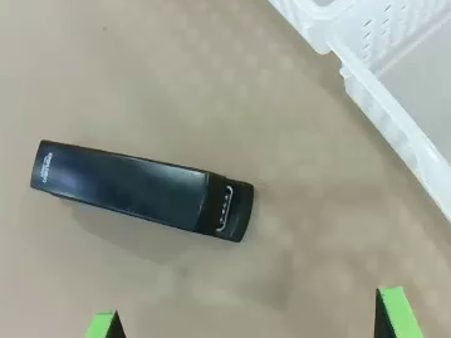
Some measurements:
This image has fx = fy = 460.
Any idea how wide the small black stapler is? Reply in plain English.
2.7 cm, roughly.
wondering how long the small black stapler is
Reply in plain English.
Around 12.0 cm, longest side.
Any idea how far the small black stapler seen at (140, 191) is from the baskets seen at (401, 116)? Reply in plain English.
About 11.8 cm, straight-line.
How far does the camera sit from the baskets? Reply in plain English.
16.2 cm or so.
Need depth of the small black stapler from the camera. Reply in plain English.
The depth is 20.7 cm.
